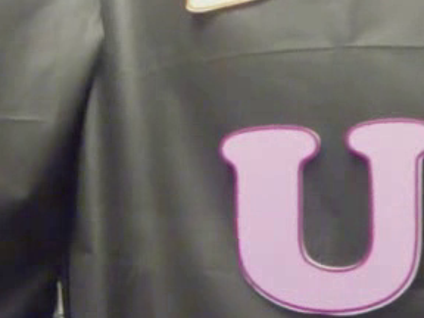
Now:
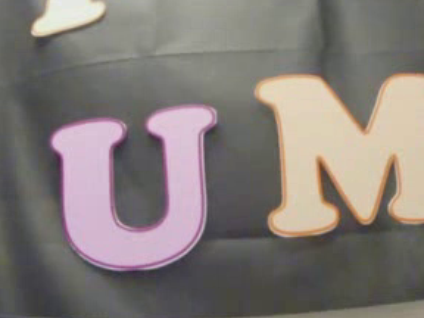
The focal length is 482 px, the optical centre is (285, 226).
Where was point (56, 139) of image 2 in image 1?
[228, 146]
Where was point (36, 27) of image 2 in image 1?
[191, 0]
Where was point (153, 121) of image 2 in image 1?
[357, 136]
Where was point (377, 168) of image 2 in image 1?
out of view
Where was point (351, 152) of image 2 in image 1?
out of view
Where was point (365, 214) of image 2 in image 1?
out of view
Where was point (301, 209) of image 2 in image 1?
out of view
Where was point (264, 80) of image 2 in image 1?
out of view
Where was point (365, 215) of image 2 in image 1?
out of view
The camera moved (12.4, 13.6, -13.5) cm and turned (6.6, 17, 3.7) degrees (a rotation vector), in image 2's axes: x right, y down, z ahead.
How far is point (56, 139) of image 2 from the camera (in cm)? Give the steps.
In image 1: (228, 146)
Lens distortion: too large to triangulate
Depth: about 79.2 cm
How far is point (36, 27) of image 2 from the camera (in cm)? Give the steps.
In image 1: (191, 0)
Lens distortion: too large to triangulate
Depth: about 83.6 cm
